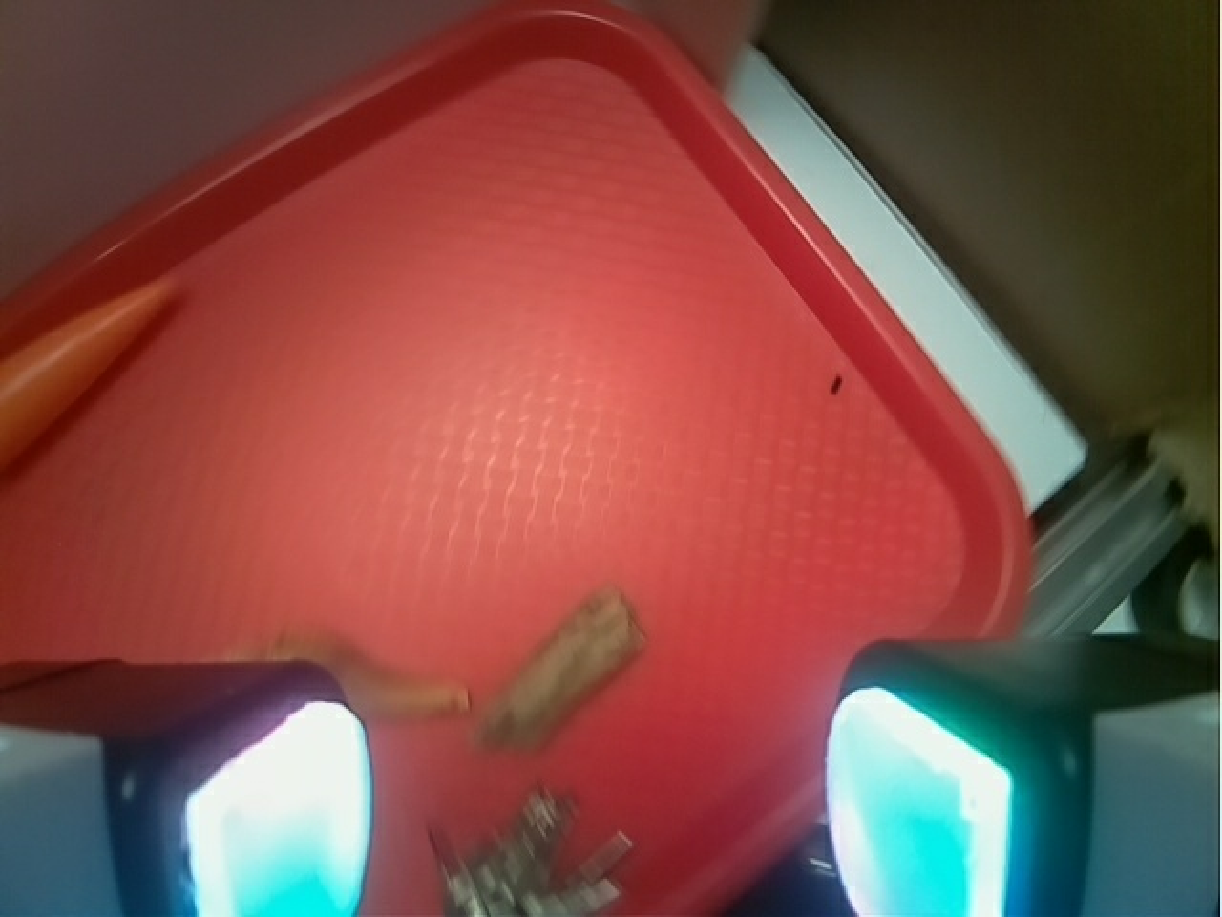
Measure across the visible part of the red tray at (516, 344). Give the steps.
True span: about 30.4 cm
Edges: (195, 173), (762, 866)
Span in pixels = sqrt((762 - 195)^2 + (866 - 173)^2) = 895 px
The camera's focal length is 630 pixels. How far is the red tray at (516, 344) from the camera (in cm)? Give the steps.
Depth = focal length * true span / span in pixels = 630 * 30.4 / 895 = 21.4 cm
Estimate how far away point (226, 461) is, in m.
0.215
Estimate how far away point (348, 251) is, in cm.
23.0
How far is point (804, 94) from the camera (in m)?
0.264
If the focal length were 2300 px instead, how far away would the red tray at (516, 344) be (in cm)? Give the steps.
Depth = focal length * true span / span in pixels = 2300 * 30.4 / 895 = 78.1 cm
